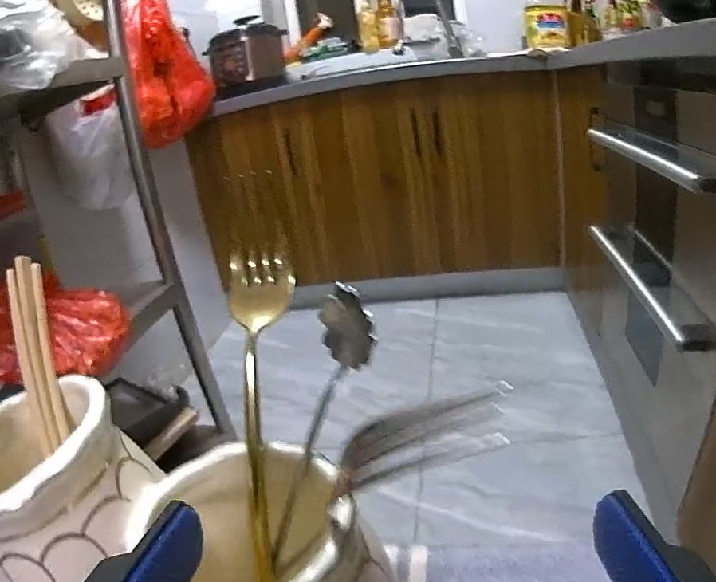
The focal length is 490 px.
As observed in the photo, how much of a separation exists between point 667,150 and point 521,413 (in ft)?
2.25

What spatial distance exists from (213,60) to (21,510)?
5.655ft

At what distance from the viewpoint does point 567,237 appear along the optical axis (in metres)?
1.44

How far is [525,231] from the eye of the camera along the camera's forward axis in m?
1.51

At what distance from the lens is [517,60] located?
4.183 ft

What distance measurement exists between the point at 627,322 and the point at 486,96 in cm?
82.4

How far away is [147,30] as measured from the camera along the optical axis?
1182mm

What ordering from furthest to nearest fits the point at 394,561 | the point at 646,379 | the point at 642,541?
the point at 646,379 → the point at 394,561 → the point at 642,541

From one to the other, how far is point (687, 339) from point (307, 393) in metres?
0.97

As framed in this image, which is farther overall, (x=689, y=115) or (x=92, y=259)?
(x=92, y=259)

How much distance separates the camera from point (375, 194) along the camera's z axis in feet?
5.08

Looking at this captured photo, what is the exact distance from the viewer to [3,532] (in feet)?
0.38

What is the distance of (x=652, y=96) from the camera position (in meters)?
0.62

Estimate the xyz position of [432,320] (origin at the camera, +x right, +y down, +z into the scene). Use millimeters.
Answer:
(234, 90, 1536)

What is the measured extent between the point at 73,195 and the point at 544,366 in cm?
123.6

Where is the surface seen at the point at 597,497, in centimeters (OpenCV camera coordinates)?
(44.9, 37.7, 78.2)

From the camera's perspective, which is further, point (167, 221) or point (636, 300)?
point (167, 221)

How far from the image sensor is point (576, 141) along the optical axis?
3.844 feet

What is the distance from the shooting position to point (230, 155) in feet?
5.15

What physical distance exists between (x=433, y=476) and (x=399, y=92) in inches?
42.69

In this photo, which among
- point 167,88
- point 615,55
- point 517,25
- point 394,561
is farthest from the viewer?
point 517,25

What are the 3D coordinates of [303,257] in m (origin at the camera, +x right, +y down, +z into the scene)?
(-0.187, -0.115, 1.682)

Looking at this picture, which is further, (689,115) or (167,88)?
(167,88)
